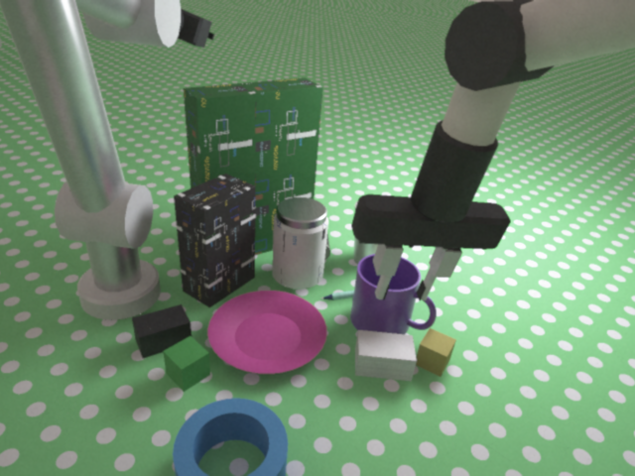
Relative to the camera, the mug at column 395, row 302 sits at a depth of 66.3 cm.
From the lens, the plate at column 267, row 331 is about 69.2 cm away.
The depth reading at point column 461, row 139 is 37.5 cm.
